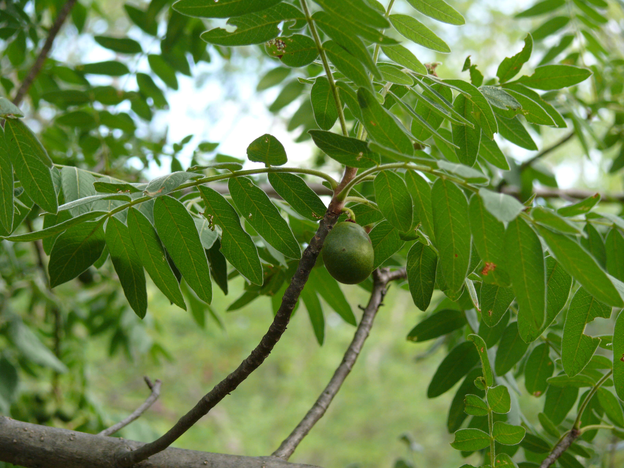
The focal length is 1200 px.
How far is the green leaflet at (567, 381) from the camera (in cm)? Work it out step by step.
Edge pixels: (546, 380), (594, 381)
True span ≈ 2.0 cm
Span in the image = sqrt((594 - 546)^2 + (381 - 380)^2) = 48 px
Distance = focal length * true span / span in the image = 1200 * 2.0 / 48 = 50.0 cm
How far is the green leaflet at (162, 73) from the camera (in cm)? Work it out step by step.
Edge pixels: (147, 56), (178, 86)
True span ≈ 2.7 cm
Span in the image = sqrt((178 - 147)^2 + (86 - 56)^2) = 43 px
Distance = focal length * true span / span in the image = 1200 * 2.7 / 43 = 75.3 cm
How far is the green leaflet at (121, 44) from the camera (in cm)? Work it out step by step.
Edge pixels: (97, 42), (141, 46)
True span ≈ 2.6 cm
Span in the image = sqrt((141 - 97)^2 + (46 - 42)^2) = 44 px
Distance = focal length * true span / span in the image = 1200 * 2.6 / 44 = 70.9 cm
